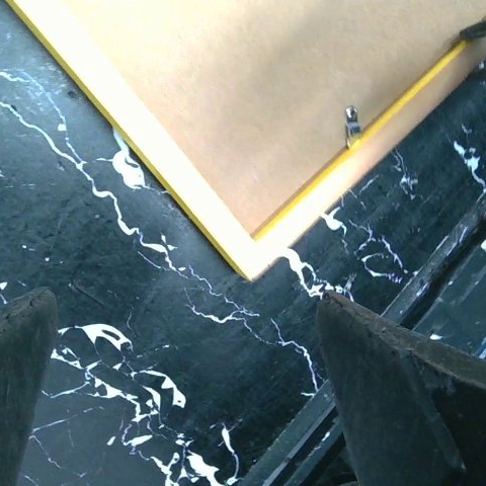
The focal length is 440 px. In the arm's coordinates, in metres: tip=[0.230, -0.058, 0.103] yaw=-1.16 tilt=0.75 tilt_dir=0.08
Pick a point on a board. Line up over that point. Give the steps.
Board: pixel (226, 80)
Where the gripper would land: (139, 252)
Error right in the picture ≈ 0.044 m
Error up in the picture ≈ 0.088 m
Picture right, in the arm's axes = (cos(yaw), sin(yaw)) = (cos(-1.16), sin(-1.16)) = (0.399, -0.917)
Picture up, in the arm's axes = (-sin(yaw), cos(yaw)) = (0.917, 0.399)
Move = error right * picture right + error up * picture up = 0.044 * (0.399, -0.917) + 0.088 * (0.917, 0.399) = (0.098, -0.005) m
New position = tip + move = (0.230, -0.058) + (0.098, -0.005) = (0.328, -0.063) m
Distance to move = sqrt(0.098^2 + (-0.005)^2) = 0.098 m
Lined up before moving (within 0.02 m)? 0.098 >= 0.02, so no
